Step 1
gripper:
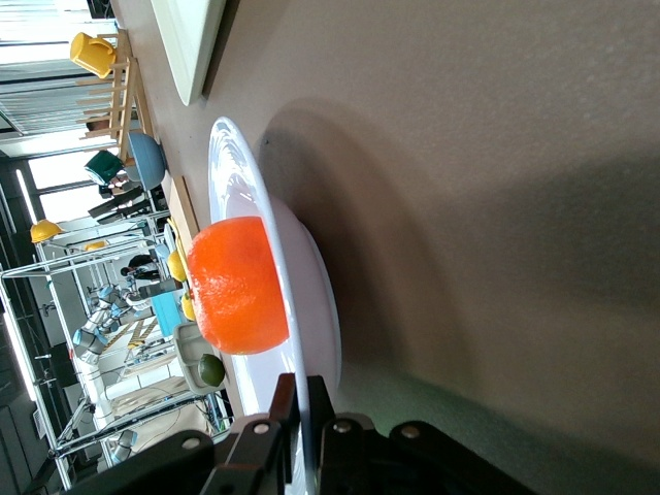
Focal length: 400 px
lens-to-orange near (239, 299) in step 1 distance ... 7.0 in
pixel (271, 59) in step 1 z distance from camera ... 7.7 in
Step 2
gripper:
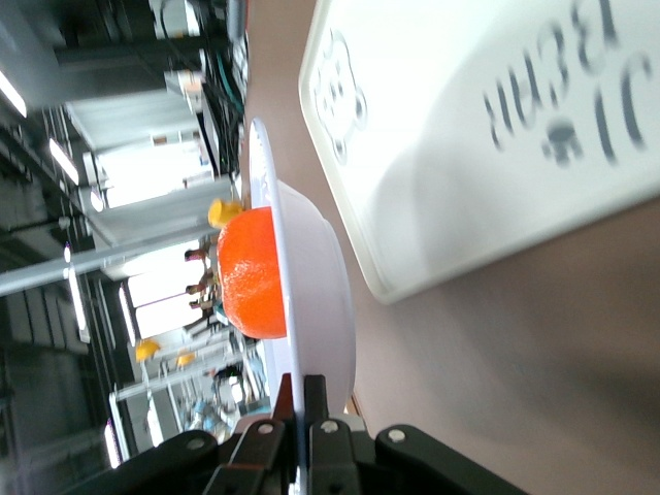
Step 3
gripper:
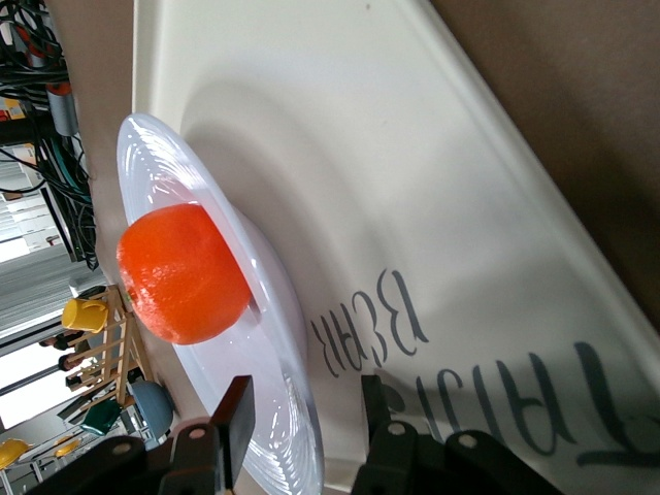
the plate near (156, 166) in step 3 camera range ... 8.3 in
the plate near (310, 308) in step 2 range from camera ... 6.0 in
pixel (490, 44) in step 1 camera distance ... 3.4 in
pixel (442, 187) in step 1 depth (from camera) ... 4.4 in
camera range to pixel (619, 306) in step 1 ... 3.0 in
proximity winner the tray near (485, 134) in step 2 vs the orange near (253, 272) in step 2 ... the orange
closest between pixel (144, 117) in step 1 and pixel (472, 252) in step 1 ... pixel (472, 252) in step 1
